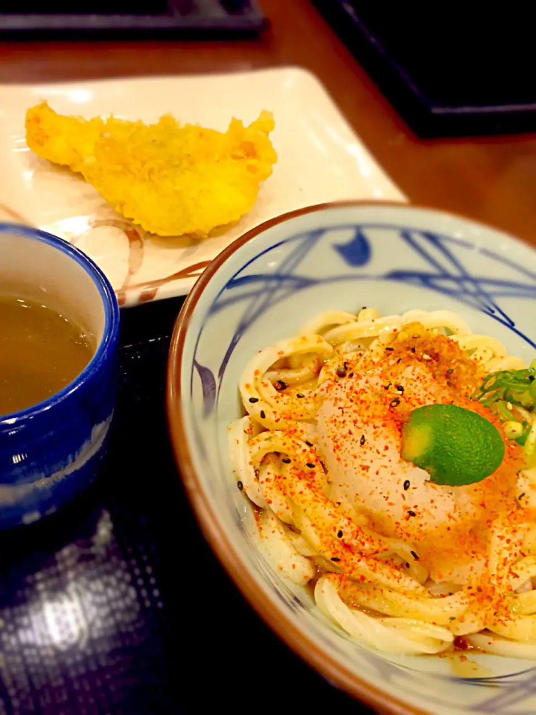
<question>Relative to the camera, is the surface at 247,179 farther off than the green citrus wedge near 451,444? Answer yes or no.</question>
<answer>yes</answer>
<question>Depth of the tempura piece near 161,166 from the viewer (inches)? Digits only.</question>
<answer>14.6</answer>
<question>Taking depth into account, what's the distance between the green citrus wedge near 451,444 and the tempura piece near 161,166 (inches)? Digits only.</question>
<answer>7.4</answer>
<question>Depth check: which is nearer the camera, the surface at 111,605 or the surface at 152,226?</question>
<answer>surface at 111,605</answer>
<question>What's the straight distance from the surface at 111,605 over to the surface at 152,226 (inches)? Digits only.</question>
<answer>6.3</answer>
<question>How far do you reckon the surface at 247,179 is from the surface at 11,280 (inches)? Digits only.</question>
<answer>5.5</answer>
<question>Give me the depth of the surface at 11,280. Answer in inches. Digits only.</question>
<answer>10.7</answer>
